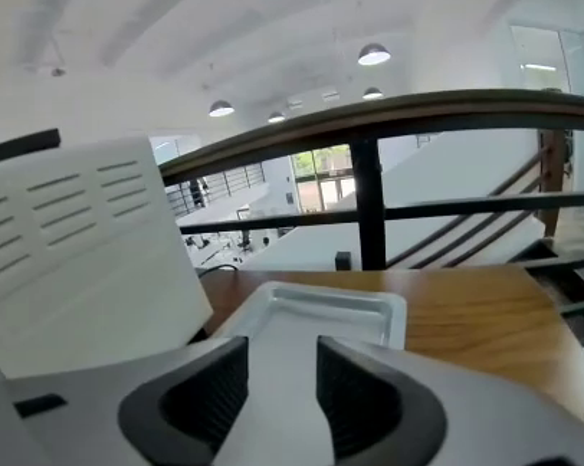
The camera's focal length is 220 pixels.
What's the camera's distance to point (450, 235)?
approximately 166.0 cm
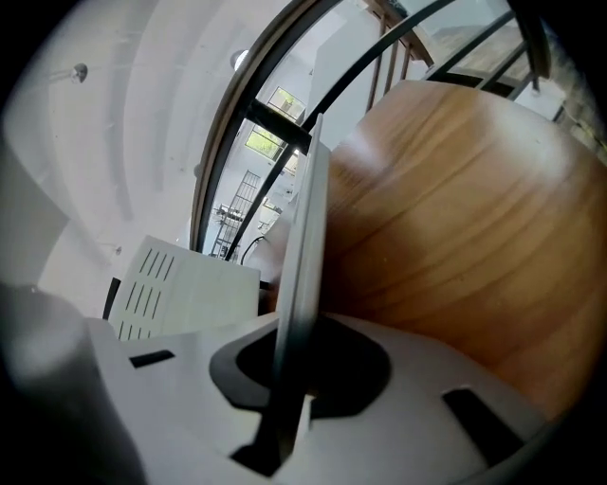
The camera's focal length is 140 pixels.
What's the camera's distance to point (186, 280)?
approximately 20.1 cm
